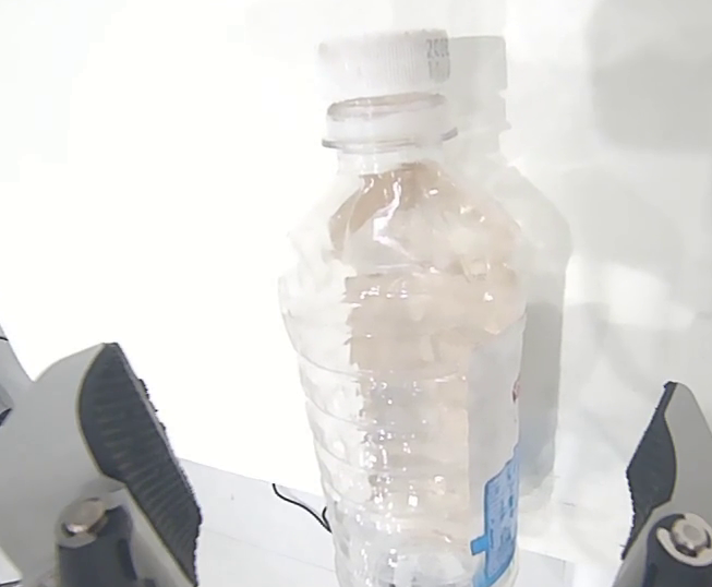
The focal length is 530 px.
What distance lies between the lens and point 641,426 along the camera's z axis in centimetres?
16.0

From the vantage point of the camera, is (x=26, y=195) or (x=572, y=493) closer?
(x=572, y=493)

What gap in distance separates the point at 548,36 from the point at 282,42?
7.6cm

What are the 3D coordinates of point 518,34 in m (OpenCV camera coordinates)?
(0.040, -0.064, 0.134)

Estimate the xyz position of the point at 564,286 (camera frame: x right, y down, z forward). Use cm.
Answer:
(6.3, -0.2, 15.4)

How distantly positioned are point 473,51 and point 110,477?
130 mm

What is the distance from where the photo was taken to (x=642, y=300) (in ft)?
0.474

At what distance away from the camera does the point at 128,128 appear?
0.672 ft

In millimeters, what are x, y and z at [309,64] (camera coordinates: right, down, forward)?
(-13, -66, 163)

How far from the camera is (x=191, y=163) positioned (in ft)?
0.650

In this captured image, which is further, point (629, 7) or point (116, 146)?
point (116, 146)

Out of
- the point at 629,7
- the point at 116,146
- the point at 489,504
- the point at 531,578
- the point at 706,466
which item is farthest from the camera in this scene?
the point at 531,578

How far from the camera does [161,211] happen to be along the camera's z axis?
0.215 m

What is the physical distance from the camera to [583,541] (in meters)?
0.189

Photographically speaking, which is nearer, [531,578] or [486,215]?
[486,215]

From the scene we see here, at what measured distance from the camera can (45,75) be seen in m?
0.213

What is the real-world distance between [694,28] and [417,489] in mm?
132

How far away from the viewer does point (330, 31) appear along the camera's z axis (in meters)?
0.156

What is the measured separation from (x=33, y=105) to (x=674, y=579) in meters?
0.262

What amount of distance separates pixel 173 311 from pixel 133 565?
172 mm

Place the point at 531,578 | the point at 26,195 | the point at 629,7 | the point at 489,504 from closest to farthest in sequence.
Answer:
1. the point at 629,7
2. the point at 489,504
3. the point at 26,195
4. the point at 531,578

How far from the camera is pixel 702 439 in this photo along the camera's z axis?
0.099 metres

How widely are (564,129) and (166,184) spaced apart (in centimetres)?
14.4
